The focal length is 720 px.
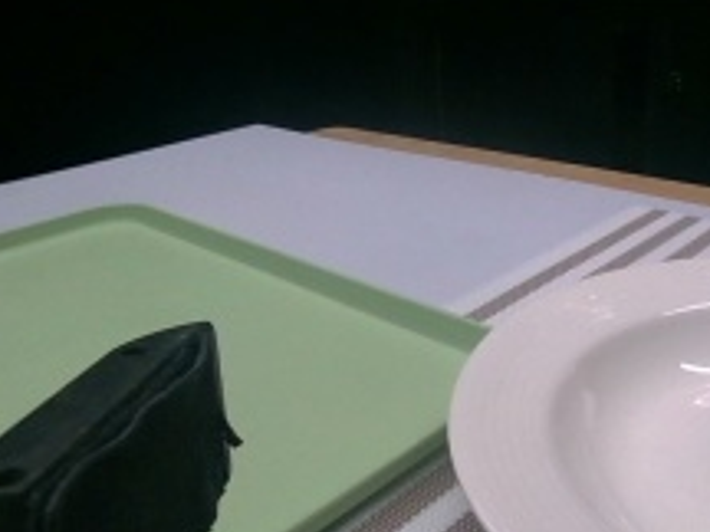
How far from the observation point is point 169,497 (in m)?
0.078

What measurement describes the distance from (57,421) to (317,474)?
179 millimetres

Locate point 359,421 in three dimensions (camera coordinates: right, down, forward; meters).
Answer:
(0.003, 0.058, 0.267)

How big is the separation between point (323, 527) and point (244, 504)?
0.034m

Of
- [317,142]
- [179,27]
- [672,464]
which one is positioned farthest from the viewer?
[179,27]

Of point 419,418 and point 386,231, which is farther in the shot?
point 386,231

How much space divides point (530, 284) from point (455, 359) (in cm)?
8.7

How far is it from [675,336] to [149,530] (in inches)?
8.89

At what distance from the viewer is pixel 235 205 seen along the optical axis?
1.805 feet

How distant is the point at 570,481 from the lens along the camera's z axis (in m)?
0.184

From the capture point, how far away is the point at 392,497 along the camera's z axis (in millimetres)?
229

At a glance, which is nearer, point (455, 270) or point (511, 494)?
point (511, 494)

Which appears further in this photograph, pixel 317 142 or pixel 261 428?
pixel 317 142

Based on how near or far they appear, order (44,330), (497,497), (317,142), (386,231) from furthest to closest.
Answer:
1. (317,142)
2. (386,231)
3. (44,330)
4. (497,497)

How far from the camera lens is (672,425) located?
0.737 ft

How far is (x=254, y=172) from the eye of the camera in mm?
637

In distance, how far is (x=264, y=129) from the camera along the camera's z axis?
31.53 inches

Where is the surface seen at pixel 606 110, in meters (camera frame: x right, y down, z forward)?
(0.571, -0.356, 1.569)

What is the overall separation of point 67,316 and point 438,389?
21.1 cm

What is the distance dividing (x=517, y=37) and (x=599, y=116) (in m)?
0.293

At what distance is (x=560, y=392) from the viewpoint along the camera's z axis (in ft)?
0.720

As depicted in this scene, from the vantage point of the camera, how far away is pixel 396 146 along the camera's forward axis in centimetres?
74.2

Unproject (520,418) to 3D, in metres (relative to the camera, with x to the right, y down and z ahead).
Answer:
(0.049, 0.045, 0.203)
